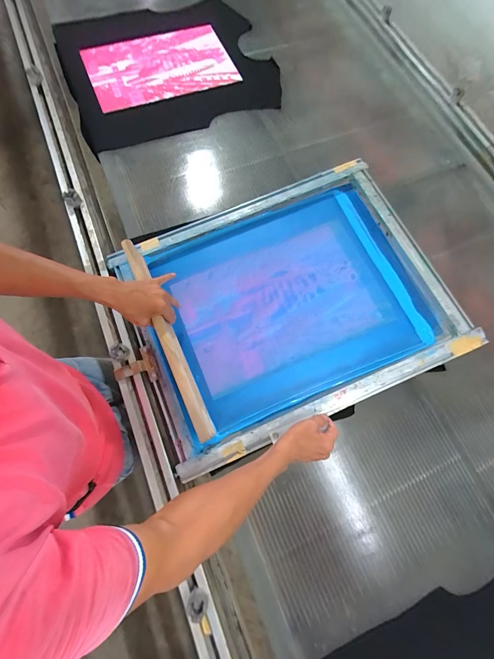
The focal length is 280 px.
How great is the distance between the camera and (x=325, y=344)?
0.67 metres

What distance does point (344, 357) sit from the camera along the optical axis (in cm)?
66.0

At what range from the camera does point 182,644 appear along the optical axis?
1080 mm

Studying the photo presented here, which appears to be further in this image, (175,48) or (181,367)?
(175,48)

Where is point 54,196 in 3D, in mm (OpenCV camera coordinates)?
(-990, -684, 1414)

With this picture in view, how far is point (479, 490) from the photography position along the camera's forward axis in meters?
0.64

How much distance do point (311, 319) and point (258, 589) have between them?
1.876 ft

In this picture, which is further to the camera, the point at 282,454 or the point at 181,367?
the point at 181,367

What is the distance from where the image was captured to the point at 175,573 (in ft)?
1.06

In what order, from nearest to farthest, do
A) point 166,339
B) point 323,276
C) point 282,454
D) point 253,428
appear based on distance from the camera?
point 282,454, point 166,339, point 253,428, point 323,276

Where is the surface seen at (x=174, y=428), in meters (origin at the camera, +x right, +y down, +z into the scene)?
(-0.159, 0.215, 0.608)

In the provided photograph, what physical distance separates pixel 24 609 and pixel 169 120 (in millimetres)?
1054

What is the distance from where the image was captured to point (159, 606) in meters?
1.10

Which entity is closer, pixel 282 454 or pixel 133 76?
pixel 282 454

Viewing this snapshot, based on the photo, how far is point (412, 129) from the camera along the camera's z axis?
907 millimetres

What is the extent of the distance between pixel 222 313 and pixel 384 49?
37.43 inches

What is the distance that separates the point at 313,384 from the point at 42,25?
132.3 centimetres

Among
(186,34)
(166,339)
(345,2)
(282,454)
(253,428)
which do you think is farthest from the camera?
(345,2)

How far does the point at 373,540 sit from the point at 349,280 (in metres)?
0.58

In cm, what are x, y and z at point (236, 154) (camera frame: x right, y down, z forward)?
(-3.0, -51.3, 80.7)

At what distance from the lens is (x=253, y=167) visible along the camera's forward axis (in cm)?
82.0

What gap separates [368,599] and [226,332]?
61.0cm

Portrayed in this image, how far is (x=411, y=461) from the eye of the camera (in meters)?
0.65
